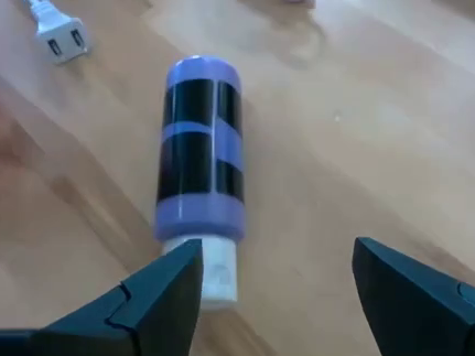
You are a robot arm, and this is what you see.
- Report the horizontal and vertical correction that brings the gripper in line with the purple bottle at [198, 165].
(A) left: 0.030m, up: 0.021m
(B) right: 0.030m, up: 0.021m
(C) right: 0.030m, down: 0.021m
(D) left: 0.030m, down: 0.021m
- A
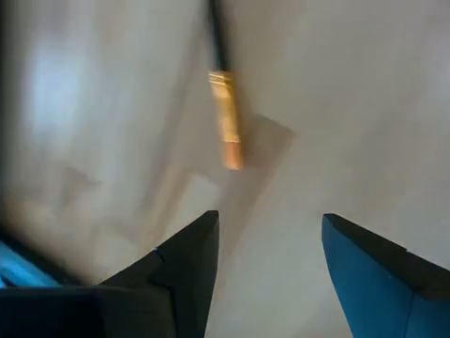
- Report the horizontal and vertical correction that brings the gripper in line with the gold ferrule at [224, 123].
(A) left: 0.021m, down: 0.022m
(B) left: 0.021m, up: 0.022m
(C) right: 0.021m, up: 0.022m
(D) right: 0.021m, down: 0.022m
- B
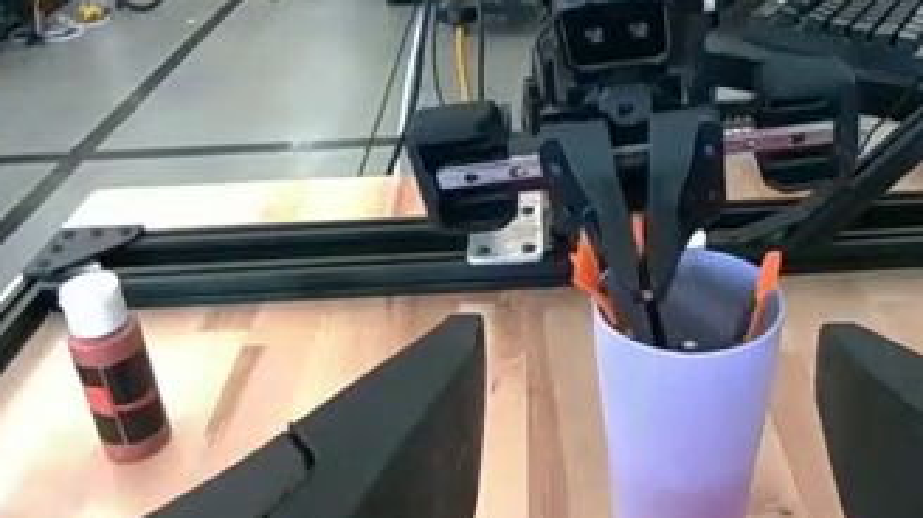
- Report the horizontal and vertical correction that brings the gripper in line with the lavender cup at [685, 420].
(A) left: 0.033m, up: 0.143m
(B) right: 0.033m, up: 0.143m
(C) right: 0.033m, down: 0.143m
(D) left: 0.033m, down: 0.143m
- C
